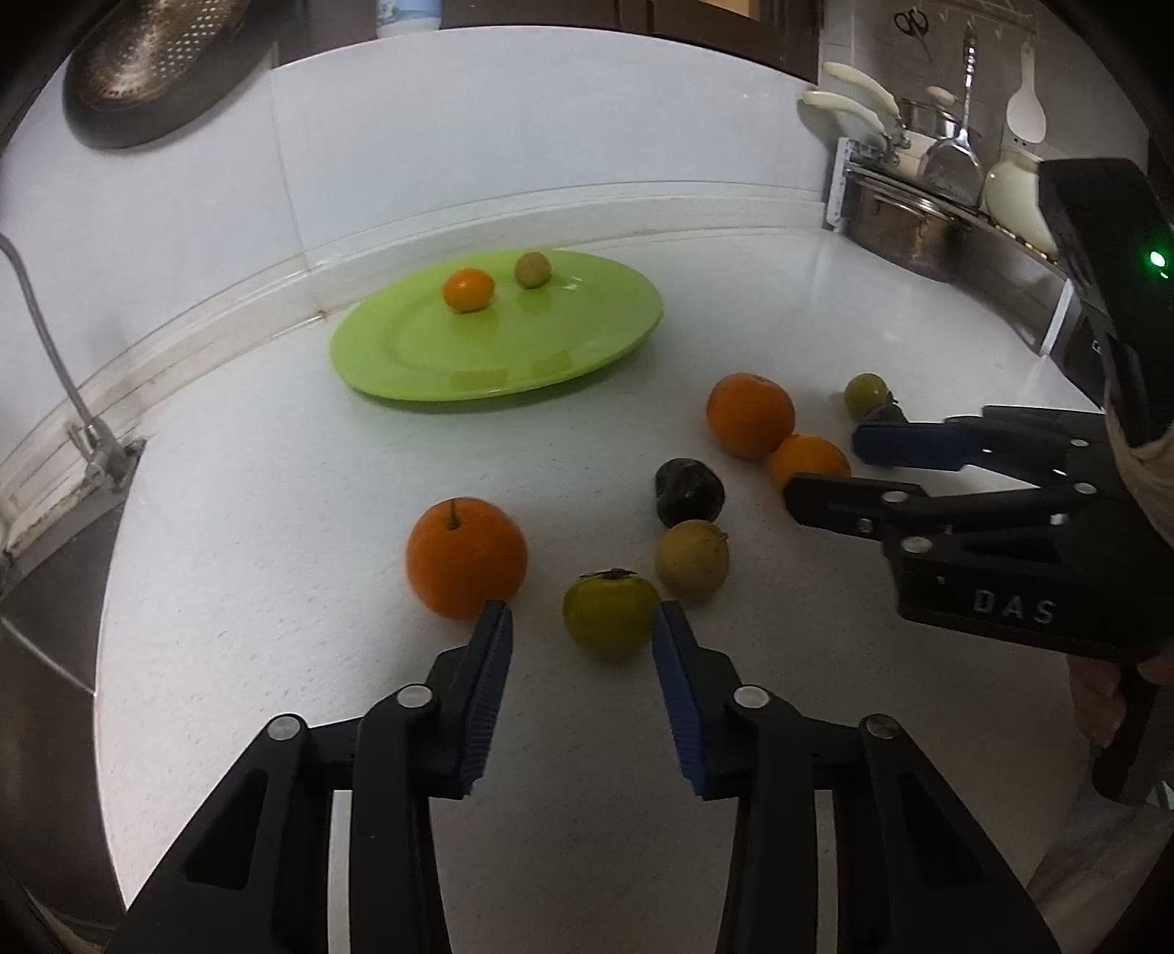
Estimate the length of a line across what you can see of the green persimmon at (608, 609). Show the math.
Physical span: about 2.7 cm
Opposite edges: (594, 658), (621, 568)
Span in the image = sqrt((621 - 594)^2 + (658 - 568)^2) = 94 px
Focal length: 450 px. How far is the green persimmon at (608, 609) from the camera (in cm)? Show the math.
Distance from the camera = focal length * physical span / span in the image = 450 * 2.7 / 94 = 12.9 cm
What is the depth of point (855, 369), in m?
0.25
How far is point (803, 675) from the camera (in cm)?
12.8
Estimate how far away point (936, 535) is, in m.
0.08
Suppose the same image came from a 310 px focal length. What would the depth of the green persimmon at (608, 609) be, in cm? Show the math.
Distance from the camera = focal length * physical span / span in the image = 310 * 2.7 / 94 = 8.9 cm
